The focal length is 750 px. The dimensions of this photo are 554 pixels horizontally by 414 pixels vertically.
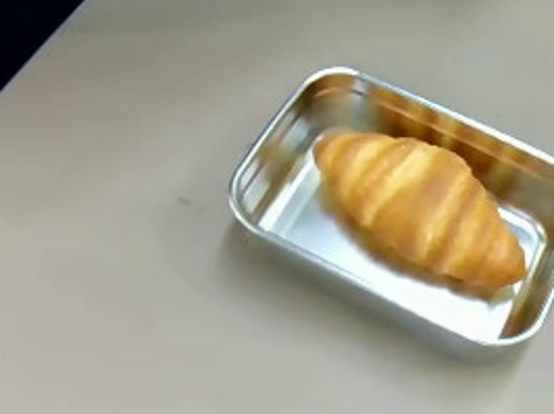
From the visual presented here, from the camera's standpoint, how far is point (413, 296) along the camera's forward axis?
1.449 feet

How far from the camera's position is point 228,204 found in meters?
0.477

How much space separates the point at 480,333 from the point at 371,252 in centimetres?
8.2

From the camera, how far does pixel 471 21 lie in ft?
1.845

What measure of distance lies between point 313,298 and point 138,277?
0.351 ft

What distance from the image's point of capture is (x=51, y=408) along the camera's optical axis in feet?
1.344

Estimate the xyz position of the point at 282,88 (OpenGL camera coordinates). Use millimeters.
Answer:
(2, 84, -526)

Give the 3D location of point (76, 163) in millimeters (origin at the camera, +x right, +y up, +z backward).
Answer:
(-136, 30, -495)

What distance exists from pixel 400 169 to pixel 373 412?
14.3 centimetres

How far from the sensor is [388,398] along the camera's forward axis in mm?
411

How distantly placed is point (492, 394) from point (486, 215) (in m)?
0.107

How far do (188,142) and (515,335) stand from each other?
0.247m

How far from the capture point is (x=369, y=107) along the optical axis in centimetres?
48.1

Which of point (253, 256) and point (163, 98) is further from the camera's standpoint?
point (163, 98)

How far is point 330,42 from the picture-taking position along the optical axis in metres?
0.549

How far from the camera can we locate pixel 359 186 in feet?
1.455

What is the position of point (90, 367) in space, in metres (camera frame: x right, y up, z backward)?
(-0.110, -0.091, -0.423)

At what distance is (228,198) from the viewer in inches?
18.87

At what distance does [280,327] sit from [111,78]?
0.744 ft
